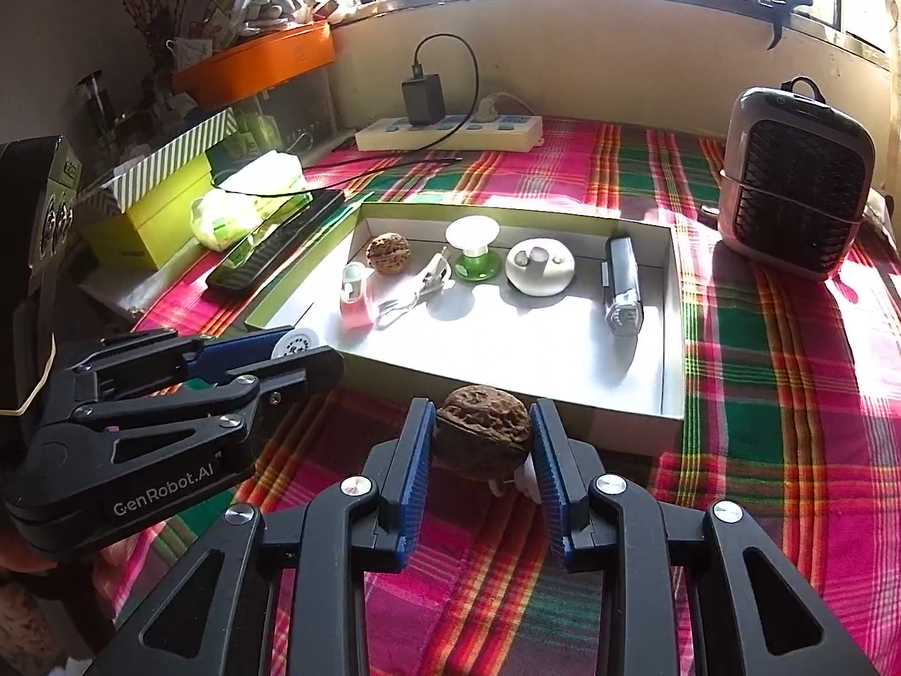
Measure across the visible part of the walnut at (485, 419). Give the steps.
Physical span: about 2.8 cm
Edges: (476, 479), (491, 387)
Span in the image = sqrt((491 - 476)^2 + (479 - 387)^2) = 93 px
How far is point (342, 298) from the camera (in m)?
0.24
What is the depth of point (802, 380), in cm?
17.3
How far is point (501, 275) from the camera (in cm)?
26.8
